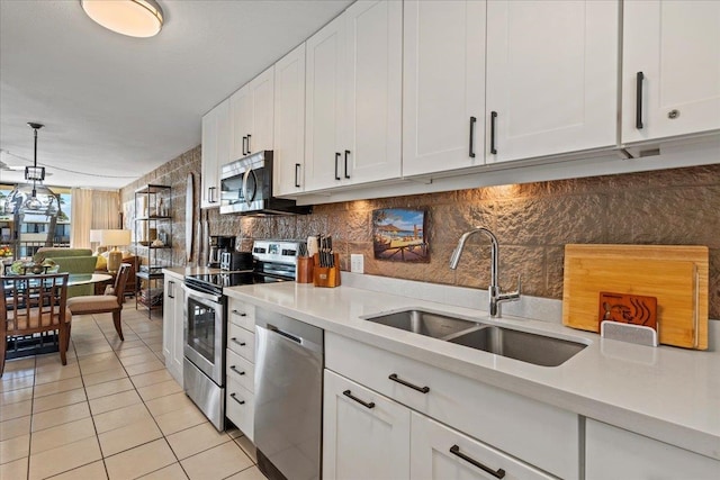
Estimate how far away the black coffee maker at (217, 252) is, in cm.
338.1
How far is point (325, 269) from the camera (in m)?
2.172
